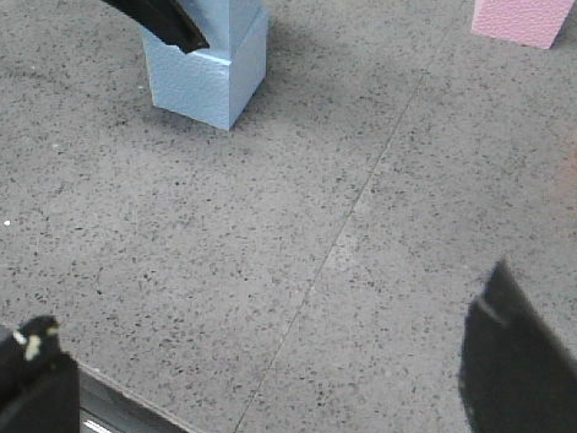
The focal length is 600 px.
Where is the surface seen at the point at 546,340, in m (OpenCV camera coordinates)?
(0.040, 0.019, 0.099)

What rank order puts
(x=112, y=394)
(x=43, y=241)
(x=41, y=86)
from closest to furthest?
(x=112, y=394)
(x=43, y=241)
(x=41, y=86)

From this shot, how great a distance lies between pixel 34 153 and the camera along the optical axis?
0.38 metres

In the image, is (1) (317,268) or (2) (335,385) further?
(1) (317,268)

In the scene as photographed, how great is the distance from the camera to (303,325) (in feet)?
1.08

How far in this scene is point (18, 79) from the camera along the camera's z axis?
0.42m

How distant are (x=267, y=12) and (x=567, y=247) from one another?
0.23 m

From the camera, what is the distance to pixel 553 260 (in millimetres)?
364

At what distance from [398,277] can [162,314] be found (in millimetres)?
134

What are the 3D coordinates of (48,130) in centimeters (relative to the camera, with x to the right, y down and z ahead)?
(-16.0, -5.7, 39.3)

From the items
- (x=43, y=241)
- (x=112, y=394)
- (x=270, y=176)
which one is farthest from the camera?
(x=270, y=176)

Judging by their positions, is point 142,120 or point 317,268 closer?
point 317,268

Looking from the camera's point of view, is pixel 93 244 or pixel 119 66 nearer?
pixel 93 244

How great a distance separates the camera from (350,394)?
31.0 centimetres

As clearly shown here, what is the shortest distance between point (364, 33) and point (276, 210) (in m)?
0.18

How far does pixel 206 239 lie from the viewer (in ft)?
1.16

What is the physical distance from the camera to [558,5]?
44.2cm

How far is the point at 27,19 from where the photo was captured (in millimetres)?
455

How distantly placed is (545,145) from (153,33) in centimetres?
26.7

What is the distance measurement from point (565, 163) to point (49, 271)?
33.0cm

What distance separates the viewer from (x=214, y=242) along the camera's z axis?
35.4 centimetres

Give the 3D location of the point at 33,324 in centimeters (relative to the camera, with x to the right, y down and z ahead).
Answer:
(-4.5, 1.9, 10.7)

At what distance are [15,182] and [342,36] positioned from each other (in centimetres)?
26.3
